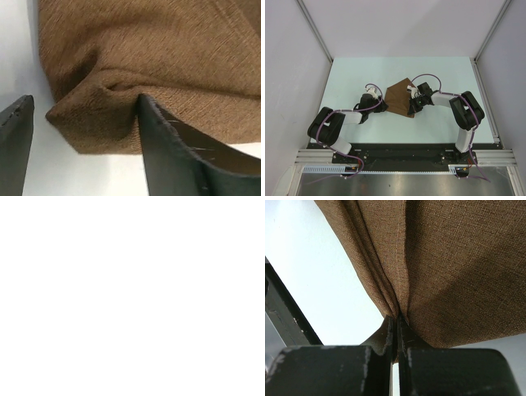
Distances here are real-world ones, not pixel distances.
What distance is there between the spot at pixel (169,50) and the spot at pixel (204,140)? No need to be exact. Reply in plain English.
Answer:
The vector from the spot at pixel (169,50) to the spot at pixel (204,140) has a length of 4 in.
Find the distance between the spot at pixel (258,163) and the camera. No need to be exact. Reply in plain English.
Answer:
The estimated depth of the spot at pixel (258,163) from the camera is 3 in.
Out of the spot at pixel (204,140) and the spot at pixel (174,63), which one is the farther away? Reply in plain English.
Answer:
Between the spot at pixel (204,140) and the spot at pixel (174,63), the object deeper in the scene is the spot at pixel (174,63).
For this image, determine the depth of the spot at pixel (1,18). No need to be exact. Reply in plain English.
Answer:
The spot at pixel (1,18) is at a depth of 5 in.
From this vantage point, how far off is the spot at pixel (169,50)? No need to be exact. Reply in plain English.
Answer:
The spot at pixel (169,50) is at a depth of 7 in.
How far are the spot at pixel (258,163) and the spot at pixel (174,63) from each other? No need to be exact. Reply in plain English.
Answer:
As the crow flies, the spot at pixel (258,163) to the spot at pixel (174,63) is 5 in.
